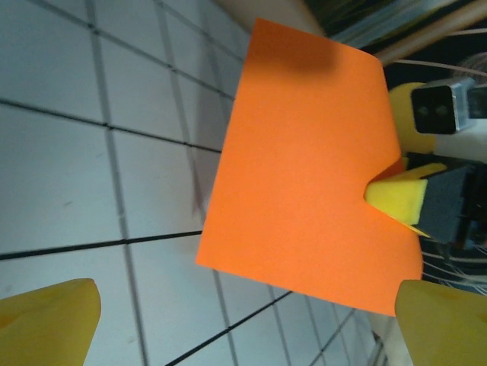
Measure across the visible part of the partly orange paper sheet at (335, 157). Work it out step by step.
Real size ≈ 18.5 cm
Endpoints: (300, 292), (363, 52)
Apparent size = √((363 − 300)² + (292 − 52)²) = 248 px
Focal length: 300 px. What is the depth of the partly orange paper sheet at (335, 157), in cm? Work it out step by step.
Depth = focal length × real size ÷ apparent size = 300 × 18.5 ÷ 248 = 22.4 cm
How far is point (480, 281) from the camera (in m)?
0.628
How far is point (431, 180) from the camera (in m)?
0.206
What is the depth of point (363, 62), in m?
0.210
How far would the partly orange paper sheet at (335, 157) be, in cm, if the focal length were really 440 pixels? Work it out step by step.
Depth = focal length × real size ÷ apparent size = 440 × 18.5 ÷ 248 = 32.8 cm
